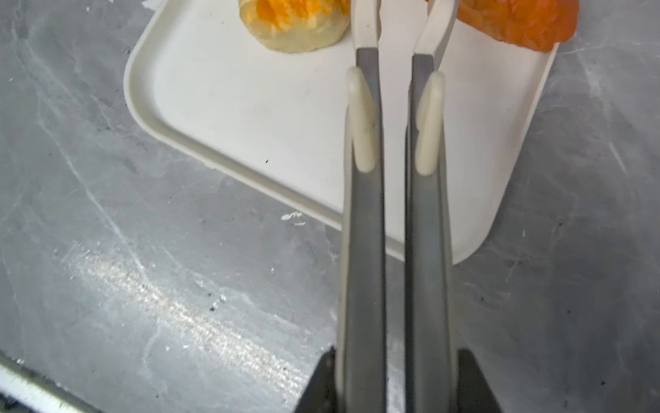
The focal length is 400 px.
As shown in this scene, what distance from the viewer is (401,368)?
0.09 meters

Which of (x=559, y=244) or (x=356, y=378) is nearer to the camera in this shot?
(x=356, y=378)

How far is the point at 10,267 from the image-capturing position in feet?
0.83

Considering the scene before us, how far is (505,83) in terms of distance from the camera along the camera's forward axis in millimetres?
226

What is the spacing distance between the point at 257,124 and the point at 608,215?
0.703 feet

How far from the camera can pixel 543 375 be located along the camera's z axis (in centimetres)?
22.4

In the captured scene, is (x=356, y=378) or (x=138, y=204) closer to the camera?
(x=356, y=378)

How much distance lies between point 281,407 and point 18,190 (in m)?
0.18

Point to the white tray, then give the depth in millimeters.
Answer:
[291, 119], 238 millimeters

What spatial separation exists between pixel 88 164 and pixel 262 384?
5.91 inches

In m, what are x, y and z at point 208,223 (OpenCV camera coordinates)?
(-0.065, 0.007, 0.243)

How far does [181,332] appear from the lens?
0.796 ft

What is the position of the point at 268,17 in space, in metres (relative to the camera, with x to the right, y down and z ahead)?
(-0.030, -0.091, 0.201)

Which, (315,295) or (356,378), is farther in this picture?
(315,295)

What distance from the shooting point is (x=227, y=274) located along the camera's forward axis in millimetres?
241

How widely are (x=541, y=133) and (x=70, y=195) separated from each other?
0.27 meters

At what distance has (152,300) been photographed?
245 mm

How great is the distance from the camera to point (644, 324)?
0.22m
